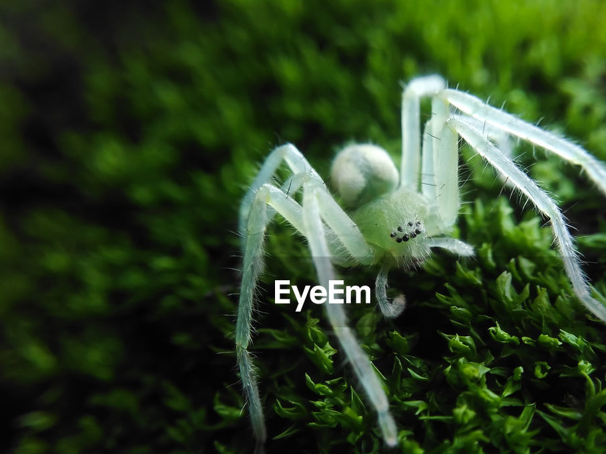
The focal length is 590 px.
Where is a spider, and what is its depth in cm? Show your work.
Position in the image: (405, 215)
Opposite edges: (242, 286), (579, 147)
Size in the image = √((579 − 242)² + (286 − 147)²) = 365 px
True size ≈ 1.7 cm
Distance = focal length × true size / size in the image = 590 × 1.7 / 365 = 2.7 cm
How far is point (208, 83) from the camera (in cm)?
4.1
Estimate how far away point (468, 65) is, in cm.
3.7
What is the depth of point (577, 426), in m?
0.023
